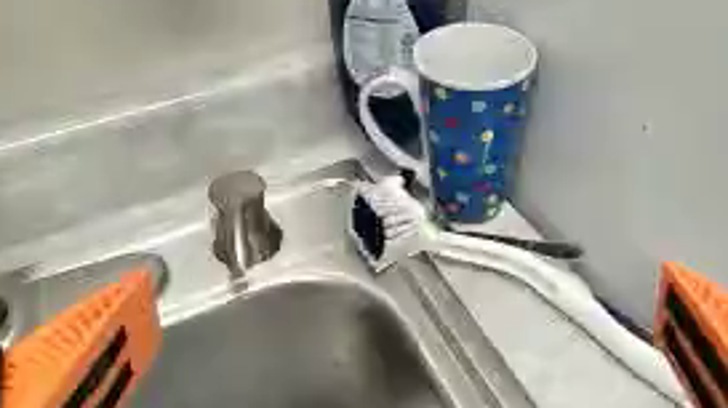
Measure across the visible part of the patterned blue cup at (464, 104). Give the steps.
Actual size ≈ 10.6 cm
Edge pixels: (414, 52), (514, 156)
Apparent size = sqrt((514 - 414)^2 + (156 - 52)^2) = 144 px
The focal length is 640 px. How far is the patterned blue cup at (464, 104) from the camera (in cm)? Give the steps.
Depth = focal length * actual size / apparent size = 640 * 10.6 / 144 = 47.1 cm
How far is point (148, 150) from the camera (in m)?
0.504
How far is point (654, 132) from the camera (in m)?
0.369
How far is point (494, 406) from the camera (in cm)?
39.0
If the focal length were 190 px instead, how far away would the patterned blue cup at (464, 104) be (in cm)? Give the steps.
Depth = focal length * actual size / apparent size = 190 * 10.6 / 144 = 14.0 cm
